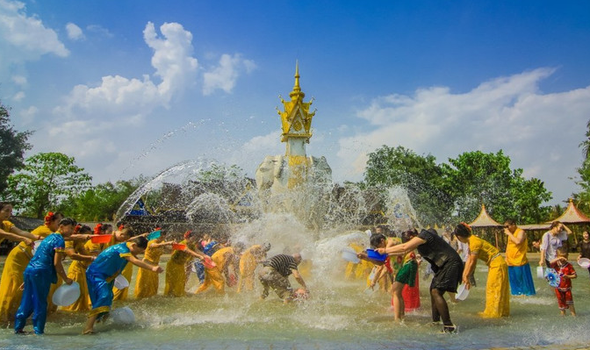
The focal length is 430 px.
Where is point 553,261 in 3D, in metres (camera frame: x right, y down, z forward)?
(4.48, 1.51, 7.52)

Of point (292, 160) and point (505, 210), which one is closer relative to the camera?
point (292, 160)

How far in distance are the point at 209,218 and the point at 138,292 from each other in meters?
22.3

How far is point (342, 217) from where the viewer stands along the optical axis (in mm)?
22038

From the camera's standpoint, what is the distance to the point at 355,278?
46.1 ft

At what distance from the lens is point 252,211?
21.5 metres

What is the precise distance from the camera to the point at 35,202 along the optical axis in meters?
41.2

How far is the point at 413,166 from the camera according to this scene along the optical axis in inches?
1932

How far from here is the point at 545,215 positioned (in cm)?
4281

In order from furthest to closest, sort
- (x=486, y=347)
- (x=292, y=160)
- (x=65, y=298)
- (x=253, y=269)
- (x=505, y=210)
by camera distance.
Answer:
(x=505, y=210) > (x=292, y=160) > (x=253, y=269) > (x=65, y=298) > (x=486, y=347)

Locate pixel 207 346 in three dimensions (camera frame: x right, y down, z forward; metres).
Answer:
(-1.10, 2.15, 5.46)

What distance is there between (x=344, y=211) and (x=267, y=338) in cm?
1687

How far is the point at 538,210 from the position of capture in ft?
138

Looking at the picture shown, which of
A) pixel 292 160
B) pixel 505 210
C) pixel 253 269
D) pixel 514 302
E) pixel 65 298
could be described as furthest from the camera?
pixel 505 210

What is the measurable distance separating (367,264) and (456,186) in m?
33.5

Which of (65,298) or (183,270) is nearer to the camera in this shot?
(65,298)

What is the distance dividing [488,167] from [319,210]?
28.6 meters

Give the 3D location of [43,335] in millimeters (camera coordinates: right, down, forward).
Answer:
(-3498, 2235, 6032)

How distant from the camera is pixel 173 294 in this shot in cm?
1008

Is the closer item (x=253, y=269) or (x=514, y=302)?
(x=514, y=302)

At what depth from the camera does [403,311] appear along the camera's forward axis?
23.2 ft

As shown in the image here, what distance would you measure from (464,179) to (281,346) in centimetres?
4205

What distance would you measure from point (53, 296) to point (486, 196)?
1638 inches
